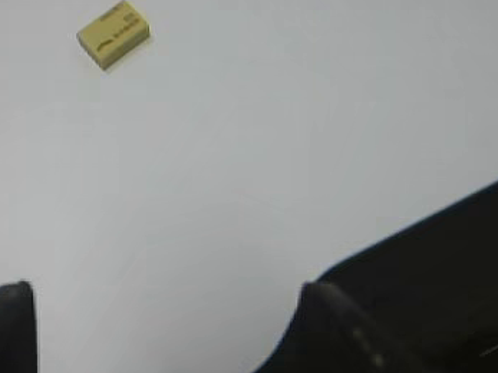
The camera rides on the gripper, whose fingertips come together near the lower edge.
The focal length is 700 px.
To get my fingers lined up with the yellow eraser located at 122,27, which way and how far do I move sideways in centimetres?
Answer: Left: 1.7 cm
How far must the end effector move forward until its tips are level with the yellow eraser located at 122,27 in centimetres?
Answer: ~25.6 cm
up or down, tool frame, gripper line to the yellow eraser located at 122,27, how far
Measure in centimetres.
Answer: Up: 0.3 cm
